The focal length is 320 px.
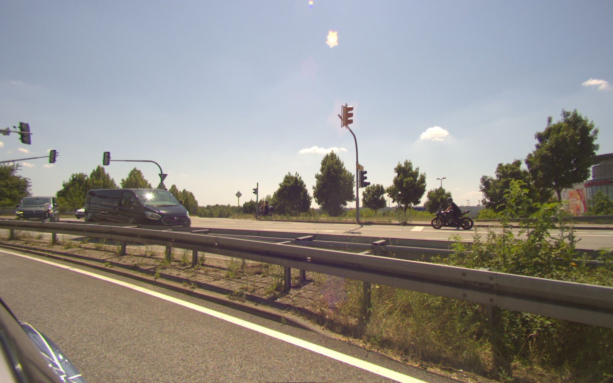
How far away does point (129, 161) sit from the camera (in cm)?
3183

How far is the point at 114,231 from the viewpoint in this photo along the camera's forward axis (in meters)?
7.60

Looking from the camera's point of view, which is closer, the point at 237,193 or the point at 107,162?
the point at 107,162

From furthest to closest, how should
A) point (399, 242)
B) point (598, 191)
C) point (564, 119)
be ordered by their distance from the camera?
point (598, 191)
point (564, 119)
point (399, 242)

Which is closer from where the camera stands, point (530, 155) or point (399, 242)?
point (399, 242)

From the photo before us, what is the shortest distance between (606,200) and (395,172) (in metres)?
49.1

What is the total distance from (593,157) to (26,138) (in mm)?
38079

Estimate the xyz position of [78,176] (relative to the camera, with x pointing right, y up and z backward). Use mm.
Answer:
(-35377, 2153, -50347)

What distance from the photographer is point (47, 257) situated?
26.7 ft

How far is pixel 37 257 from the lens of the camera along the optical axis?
820 centimetres

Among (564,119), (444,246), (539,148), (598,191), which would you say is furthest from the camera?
(598,191)

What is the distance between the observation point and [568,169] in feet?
75.6

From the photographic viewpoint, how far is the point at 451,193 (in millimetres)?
45535

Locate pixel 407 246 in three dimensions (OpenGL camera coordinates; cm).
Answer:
(329, -169, -991)

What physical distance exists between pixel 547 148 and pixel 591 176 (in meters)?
3.11

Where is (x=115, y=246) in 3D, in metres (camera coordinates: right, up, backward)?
(-5.59, -1.63, -9.54)

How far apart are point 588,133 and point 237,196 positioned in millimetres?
32977

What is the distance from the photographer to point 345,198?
1505 inches

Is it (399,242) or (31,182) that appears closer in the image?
(399,242)

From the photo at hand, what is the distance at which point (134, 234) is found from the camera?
7.06 m

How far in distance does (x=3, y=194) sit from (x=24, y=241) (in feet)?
131

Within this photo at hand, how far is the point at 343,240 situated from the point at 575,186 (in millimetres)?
20789

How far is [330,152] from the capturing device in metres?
41.1
